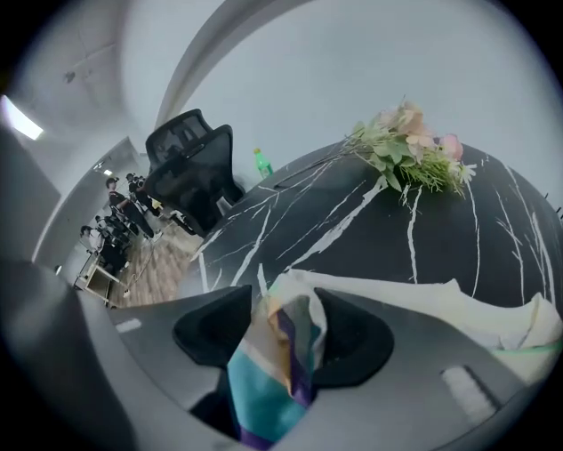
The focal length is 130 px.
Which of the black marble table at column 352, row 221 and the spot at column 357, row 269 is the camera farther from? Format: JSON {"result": "black marble table at column 352, row 221"}
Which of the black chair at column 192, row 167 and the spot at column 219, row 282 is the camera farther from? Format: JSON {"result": "black chair at column 192, row 167"}
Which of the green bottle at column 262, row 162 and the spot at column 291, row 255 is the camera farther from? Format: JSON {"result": "green bottle at column 262, row 162"}
